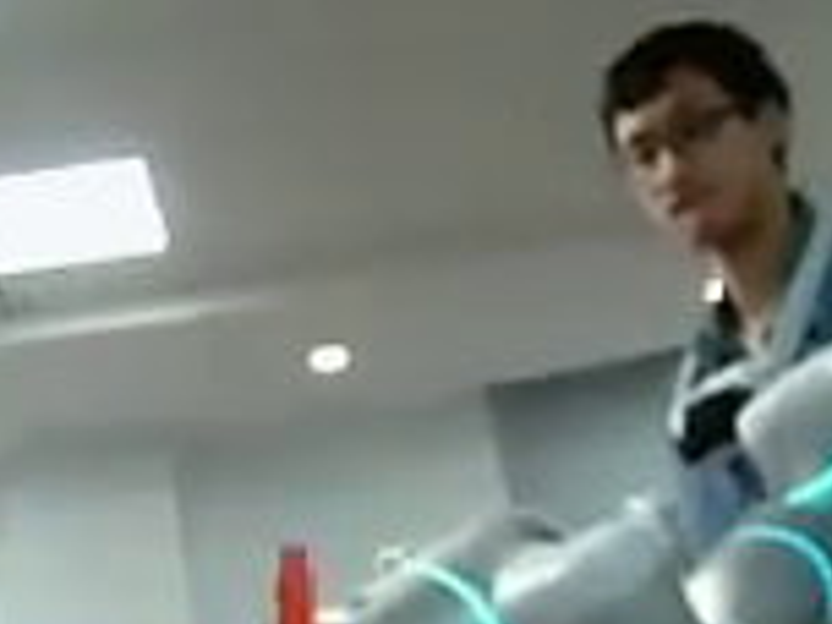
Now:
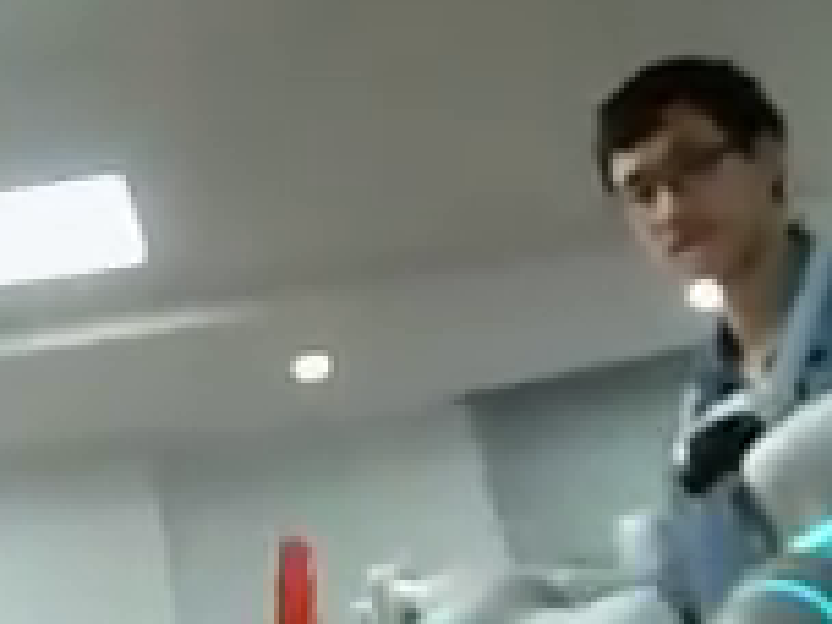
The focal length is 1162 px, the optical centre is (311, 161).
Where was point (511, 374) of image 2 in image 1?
[527, 368]
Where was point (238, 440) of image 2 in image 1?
[255, 430]
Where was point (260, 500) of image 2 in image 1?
[277, 491]
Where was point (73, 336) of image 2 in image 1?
[93, 323]
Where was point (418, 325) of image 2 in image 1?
[434, 316]
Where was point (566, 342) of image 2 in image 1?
[582, 334]
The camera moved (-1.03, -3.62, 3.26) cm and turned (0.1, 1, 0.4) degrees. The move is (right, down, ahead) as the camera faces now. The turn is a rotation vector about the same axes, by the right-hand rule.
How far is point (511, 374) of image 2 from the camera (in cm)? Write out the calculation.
Same point in image 1: (527, 368)
Lens distortion: small
Without the rotation = (527, 368) rotated by (-0.1, -1, -0.4) degrees = (508, 368)
Parallax in y = 368 - 374 = -6 px, too small to triangulate
Estimated depth ≈ 534.6 cm
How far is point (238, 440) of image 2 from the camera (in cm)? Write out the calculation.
Same point in image 1: (255, 430)
Lens distortion: small
Without the rotation = (255, 430) rotated by (-0.1, -1, -0.4) degrees = (237, 433)
Parallax in y = 433 - 440 = -7 px, too small to triangulate
Estimated depth ≈ 530.0 cm
